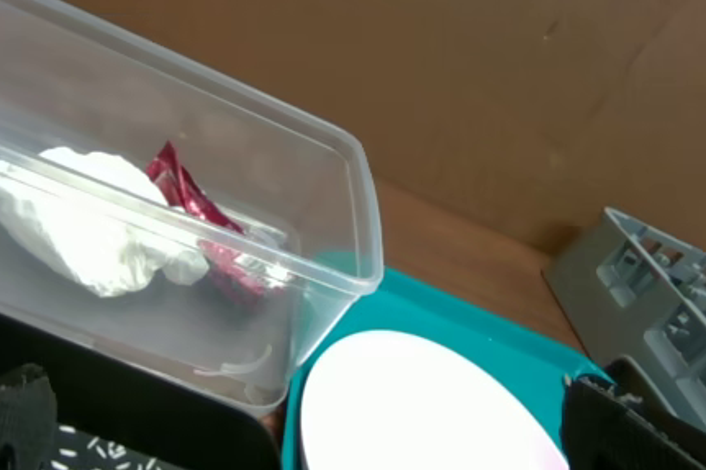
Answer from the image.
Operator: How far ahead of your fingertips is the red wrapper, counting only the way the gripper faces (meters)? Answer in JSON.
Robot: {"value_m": 0.137}
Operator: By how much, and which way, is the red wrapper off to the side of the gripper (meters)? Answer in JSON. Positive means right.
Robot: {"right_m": -0.032}
